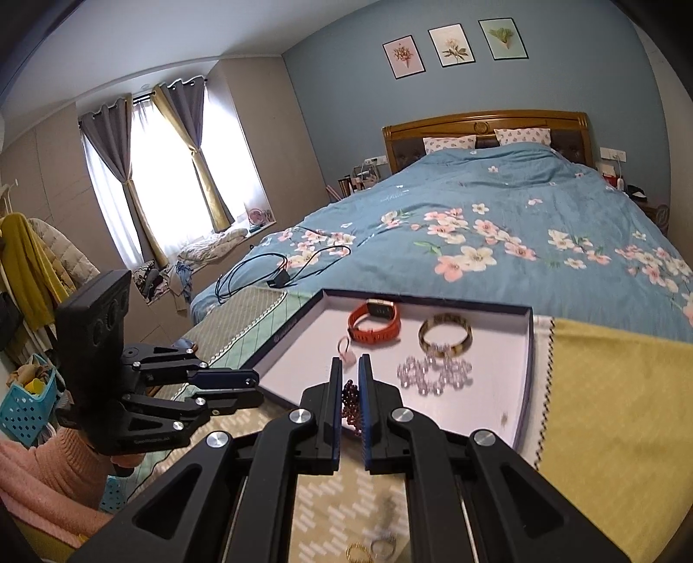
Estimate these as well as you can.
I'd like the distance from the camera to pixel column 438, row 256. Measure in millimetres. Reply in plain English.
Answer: 555 mm or so.
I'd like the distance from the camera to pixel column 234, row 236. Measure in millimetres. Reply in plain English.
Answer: 2233 mm or so.
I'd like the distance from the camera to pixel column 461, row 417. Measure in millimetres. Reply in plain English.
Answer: 204 mm or so.
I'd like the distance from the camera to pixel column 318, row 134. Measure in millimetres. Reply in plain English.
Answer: 2541 mm or so.
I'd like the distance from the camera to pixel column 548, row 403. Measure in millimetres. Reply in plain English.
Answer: 177 mm or so.
